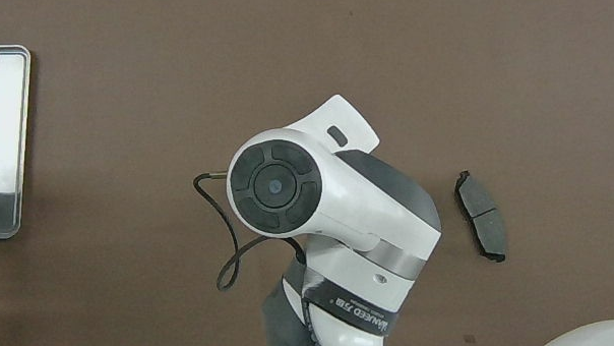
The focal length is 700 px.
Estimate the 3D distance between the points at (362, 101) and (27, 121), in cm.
41.9
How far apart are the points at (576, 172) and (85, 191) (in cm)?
61.6
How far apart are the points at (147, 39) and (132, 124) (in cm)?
11.2
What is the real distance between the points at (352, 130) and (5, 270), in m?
0.49
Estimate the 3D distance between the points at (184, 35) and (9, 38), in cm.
22.3
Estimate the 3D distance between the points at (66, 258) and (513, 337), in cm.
55.6
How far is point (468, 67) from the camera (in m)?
0.90
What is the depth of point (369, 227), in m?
0.54
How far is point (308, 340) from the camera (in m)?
0.55
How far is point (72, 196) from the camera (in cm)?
86.1
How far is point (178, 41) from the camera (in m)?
0.89
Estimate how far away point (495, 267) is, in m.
0.86
